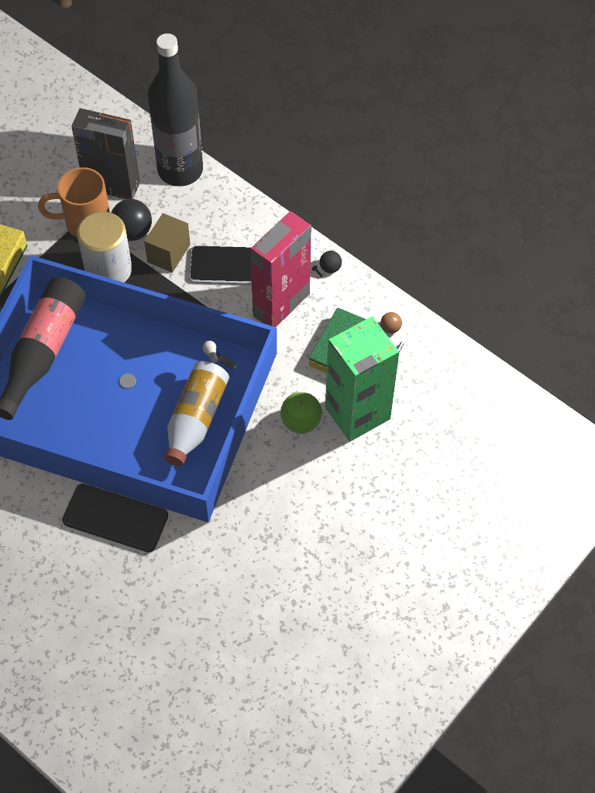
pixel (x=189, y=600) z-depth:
2.04 metres.
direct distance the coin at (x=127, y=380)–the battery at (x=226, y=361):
0.15 metres.
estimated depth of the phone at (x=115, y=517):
2.09 metres.
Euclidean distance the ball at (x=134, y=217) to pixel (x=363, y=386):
0.50 metres.
